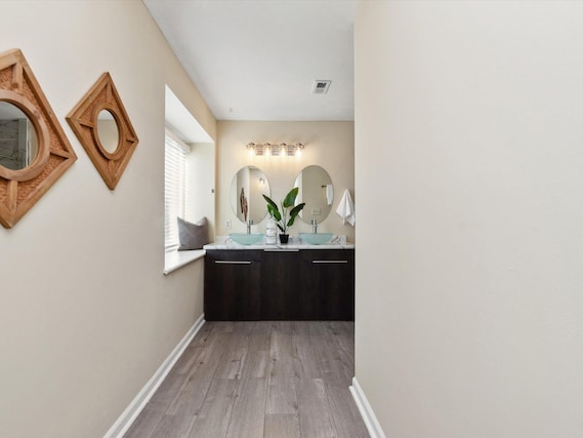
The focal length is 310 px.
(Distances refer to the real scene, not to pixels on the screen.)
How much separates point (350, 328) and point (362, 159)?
2.13 metres

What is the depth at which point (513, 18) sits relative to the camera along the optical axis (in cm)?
70

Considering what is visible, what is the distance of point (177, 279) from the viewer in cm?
271

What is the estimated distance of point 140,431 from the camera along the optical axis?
67.3 inches

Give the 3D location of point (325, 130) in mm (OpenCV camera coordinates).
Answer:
(464, -1224, 4378)

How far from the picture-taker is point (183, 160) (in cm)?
407

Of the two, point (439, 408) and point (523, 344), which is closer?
point (523, 344)

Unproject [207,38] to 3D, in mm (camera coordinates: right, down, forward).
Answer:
(-641, -1371, 2365)

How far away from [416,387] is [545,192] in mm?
898

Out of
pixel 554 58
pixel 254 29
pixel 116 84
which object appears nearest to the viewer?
pixel 554 58

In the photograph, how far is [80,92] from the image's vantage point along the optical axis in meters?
1.37

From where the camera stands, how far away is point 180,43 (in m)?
2.43

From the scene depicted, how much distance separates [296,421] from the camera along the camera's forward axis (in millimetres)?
1836

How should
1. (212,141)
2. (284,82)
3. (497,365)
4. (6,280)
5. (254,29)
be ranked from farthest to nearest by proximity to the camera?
1. (212,141)
2. (284,82)
3. (254,29)
4. (6,280)
5. (497,365)

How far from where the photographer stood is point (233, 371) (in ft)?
7.89

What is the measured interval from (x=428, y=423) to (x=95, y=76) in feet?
6.61

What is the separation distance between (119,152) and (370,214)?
1433 mm

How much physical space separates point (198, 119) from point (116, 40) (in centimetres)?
166

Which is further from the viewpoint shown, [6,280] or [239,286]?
[239,286]

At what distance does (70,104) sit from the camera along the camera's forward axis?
1304mm

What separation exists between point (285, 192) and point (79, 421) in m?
3.35

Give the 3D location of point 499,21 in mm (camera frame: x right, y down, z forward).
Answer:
(475, -453, 736)

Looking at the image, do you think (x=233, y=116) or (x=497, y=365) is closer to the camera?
(x=497, y=365)
